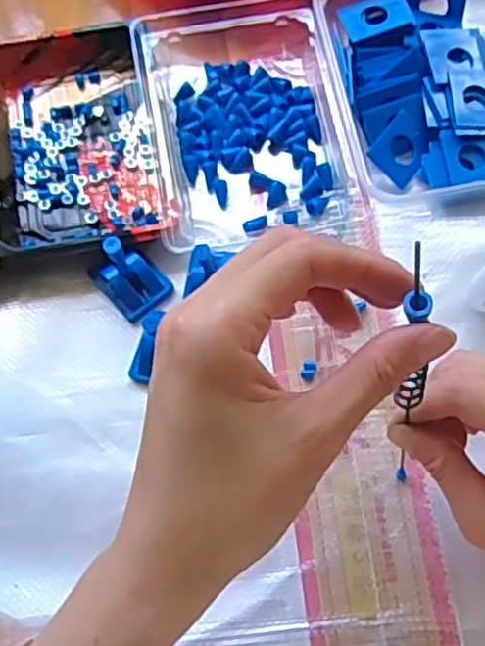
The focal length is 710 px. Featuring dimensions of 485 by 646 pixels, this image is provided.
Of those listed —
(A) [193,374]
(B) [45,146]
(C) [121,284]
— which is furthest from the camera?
(B) [45,146]

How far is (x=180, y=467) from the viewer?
0.723ft

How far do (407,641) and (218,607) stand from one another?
9.7 cm

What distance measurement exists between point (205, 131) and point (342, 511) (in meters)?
0.257

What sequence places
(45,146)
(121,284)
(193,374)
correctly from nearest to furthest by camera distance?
(193,374), (121,284), (45,146)

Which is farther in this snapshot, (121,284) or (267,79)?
(267,79)

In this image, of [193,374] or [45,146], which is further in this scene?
[45,146]

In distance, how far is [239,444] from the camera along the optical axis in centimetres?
22.0

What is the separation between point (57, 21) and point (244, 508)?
454 millimetres

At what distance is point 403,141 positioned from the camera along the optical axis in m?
0.451

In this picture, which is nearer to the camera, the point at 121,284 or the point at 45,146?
the point at 121,284

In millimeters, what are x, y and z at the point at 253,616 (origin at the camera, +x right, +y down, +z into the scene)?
(5, 150, 348)

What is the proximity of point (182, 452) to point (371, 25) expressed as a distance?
35.0 centimetres

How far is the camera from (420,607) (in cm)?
34.0

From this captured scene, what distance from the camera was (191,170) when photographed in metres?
0.466

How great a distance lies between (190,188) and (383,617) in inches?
11.11

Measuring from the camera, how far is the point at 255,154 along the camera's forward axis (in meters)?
0.481

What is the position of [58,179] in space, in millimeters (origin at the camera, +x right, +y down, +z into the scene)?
(-114, -88, 474)

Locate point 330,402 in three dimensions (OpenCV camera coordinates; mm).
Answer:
(29, 26, 227)

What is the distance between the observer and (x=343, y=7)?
0.471 m

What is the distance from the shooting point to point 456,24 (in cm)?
47.8

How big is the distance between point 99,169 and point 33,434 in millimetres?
177

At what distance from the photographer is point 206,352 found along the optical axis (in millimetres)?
217
